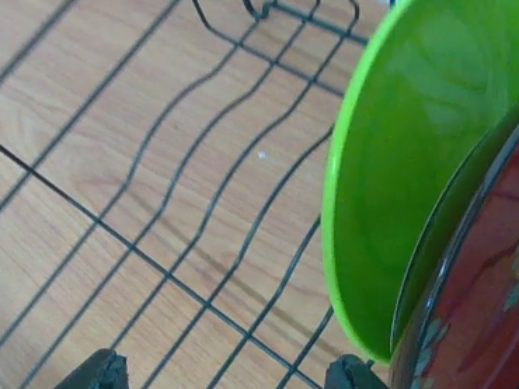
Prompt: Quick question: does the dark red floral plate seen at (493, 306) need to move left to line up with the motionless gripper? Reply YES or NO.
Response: YES.

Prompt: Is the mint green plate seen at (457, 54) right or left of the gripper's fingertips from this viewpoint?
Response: Right.

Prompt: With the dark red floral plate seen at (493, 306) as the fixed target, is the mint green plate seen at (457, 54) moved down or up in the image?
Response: Down.

